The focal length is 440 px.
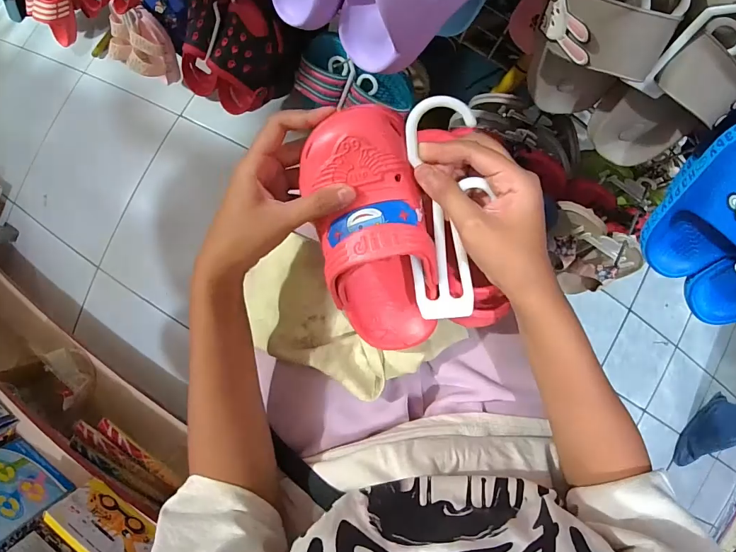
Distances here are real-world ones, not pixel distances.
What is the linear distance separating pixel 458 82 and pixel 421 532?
67.2 cm

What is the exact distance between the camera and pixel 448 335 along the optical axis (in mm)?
393

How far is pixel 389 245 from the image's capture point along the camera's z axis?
0.879 feet

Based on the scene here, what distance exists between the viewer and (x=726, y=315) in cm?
33.2

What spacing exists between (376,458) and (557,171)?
503 mm

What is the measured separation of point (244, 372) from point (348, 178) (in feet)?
0.525

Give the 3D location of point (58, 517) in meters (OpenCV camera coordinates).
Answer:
(-0.326, 0.228, 0.308)

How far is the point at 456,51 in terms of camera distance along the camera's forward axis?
63.3cm

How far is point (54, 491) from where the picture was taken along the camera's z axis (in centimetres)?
37.2

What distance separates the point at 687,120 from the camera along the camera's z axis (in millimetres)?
293

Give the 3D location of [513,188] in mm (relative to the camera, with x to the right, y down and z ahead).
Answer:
(88, -55, 254)

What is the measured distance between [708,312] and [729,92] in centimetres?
22.9

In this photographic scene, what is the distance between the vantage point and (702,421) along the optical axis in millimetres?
905

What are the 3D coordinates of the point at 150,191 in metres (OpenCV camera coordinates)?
(-0.500, -0.205, 0.903)

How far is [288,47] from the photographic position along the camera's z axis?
25.02 inches

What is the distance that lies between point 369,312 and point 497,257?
120mm

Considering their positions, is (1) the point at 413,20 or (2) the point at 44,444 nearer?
(1) the point at 413,20

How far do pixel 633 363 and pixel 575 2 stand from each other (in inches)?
40.02

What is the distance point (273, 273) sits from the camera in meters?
0.390
